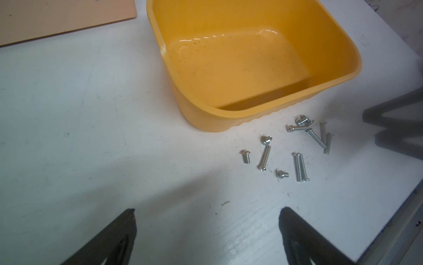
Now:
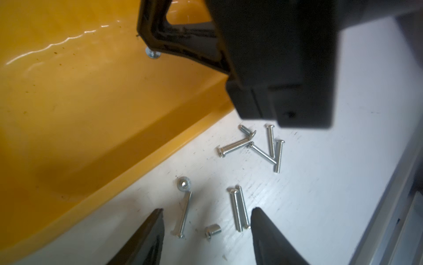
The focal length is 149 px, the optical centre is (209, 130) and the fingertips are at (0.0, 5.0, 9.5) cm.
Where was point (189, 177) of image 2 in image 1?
[267, 137]
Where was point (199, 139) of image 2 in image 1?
[274, 117]
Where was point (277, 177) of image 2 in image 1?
[326, 157]
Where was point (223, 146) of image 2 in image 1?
[291, 125]
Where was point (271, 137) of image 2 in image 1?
[323, 130]
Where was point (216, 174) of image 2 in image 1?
[284, 142]
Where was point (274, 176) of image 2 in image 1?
[324, 156]
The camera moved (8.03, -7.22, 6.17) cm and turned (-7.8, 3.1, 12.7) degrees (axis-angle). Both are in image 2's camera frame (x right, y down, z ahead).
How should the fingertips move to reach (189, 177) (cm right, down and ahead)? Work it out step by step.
Match in image 1: (267, 137)
Lens distortion: small
With the camera's turn undone = (267, 137) rotated by (7.8, -3.1, -12.7) degrees = (256, 105)
Disparity in y = 105 - 177 = -72 px
Pixels from centre = 105 - 130 = -25 px
Depth = (focal length × move down - pixels from centre × move ahead) / disparity = (149 × (-7.22) - (-25) × 6.17) / (-72) = (-1075.78 - (-154.25)) / (-72) = -921.53 / (-72) = 12.8 cm
Right of the camera ≈ -1.7 cm
Down from the camera ≈ 3.8 cm
Offset = (right, down, depth) - fingertips = (-1.7, 3.8, 12.8) - (0.0, 5.0, 9.5) = (-1.7, -1.2, 3.3) cm
Would closing now pinch that exact spot? no
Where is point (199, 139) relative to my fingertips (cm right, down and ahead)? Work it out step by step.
Match in image 1: (274, 117)
Lens distortion: small
With the camera's turn undone = (274, 117) rotated by (7.8, -3.1, -12.7) degrees = (260, 84)
Disparity in x = 260 - 199 = 61 px
Pixels from centre = 260 - 209 = 51 px
Depth = (focal length × move right - pixels from centre × move ahead) / disparity = (149 × 8.03 - 51 × 6.17) / 61 = (1196.47 - 314.67) / 61 = 881.8 / 61 = 14.5 cm
Right of the camera = (x - centre x) × depth / focal length = (199 - 209) × 14.5 / 149 = -1.0 cm
Down from the camera = (y - centre y) × depth / focal length = (139 - 130) × 14.5 / 149 = 0.9 cm
Offset = (right, down, depth) - fingertips = (-1.0, 0.9, 14.5) - (0.0, 5.0, 9.5) = (-1.0, -4.1, 5.0) cm
Would closing now pinch that exact spot? no
